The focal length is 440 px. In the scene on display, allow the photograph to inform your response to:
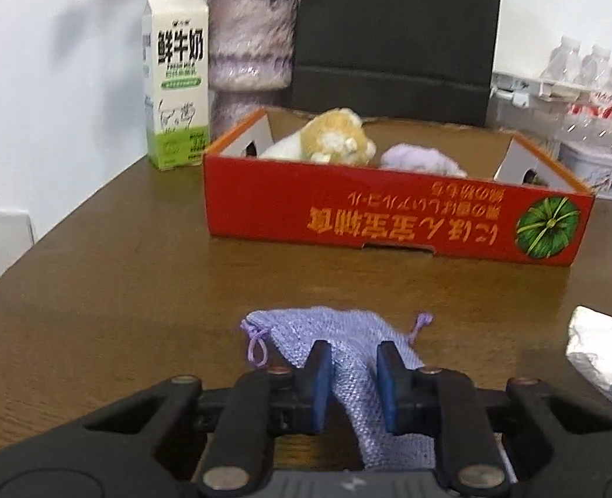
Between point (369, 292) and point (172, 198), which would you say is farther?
point (172, 198)

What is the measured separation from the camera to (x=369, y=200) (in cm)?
33.3

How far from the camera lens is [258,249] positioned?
0.353m

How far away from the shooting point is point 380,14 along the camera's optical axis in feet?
1.582

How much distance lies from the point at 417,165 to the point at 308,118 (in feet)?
0.692

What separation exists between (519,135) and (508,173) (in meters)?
0.076

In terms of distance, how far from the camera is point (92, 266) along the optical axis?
320 mm

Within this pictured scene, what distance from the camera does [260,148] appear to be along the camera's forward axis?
19.47 inches

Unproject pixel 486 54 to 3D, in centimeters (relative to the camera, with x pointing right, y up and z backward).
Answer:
(22.3, 24.8, -47.7)

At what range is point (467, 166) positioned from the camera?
530 mm

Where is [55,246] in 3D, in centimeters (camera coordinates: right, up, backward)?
(-22.6, 0.2, -34.5)

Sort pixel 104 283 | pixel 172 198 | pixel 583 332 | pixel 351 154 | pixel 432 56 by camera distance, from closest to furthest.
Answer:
pixel 583 332
pixel 104 283
pixel 351 154
pixel 172 198
pixel 432 56

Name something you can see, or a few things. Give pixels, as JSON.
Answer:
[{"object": "lilac drawstring pouch", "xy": [352, 351]}]

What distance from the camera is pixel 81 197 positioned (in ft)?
2.469

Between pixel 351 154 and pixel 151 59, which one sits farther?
pixel 151 59

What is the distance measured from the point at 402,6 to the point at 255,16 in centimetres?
18.2

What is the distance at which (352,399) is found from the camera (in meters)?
0.138

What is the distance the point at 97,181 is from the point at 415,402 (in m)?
0.778
